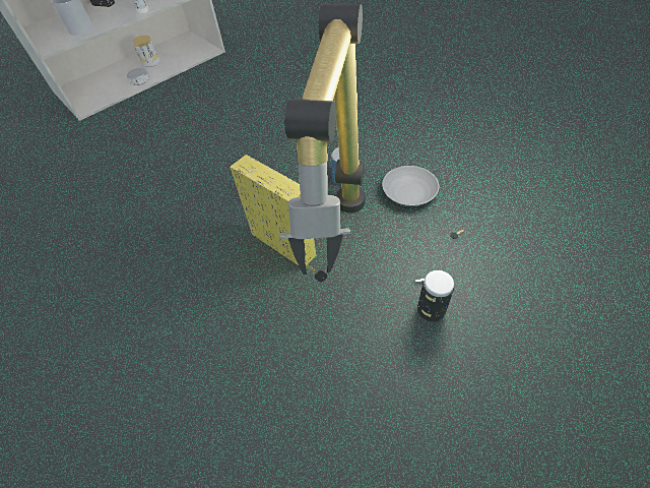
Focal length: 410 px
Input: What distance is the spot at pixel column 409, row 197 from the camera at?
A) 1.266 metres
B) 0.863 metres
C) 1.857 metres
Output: A) 1.266 metres
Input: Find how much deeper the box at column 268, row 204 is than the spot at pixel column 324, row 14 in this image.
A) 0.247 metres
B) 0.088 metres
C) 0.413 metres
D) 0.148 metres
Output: A) 0.247 metres
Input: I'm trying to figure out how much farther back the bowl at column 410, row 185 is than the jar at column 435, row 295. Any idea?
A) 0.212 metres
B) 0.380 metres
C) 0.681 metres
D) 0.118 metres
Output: B) 0.380 metres
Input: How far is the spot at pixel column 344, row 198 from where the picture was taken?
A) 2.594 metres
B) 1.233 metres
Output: B) 1.233 metres
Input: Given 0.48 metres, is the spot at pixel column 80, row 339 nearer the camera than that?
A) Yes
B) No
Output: B) No
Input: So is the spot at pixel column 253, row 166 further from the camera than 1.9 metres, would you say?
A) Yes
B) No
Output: B) No
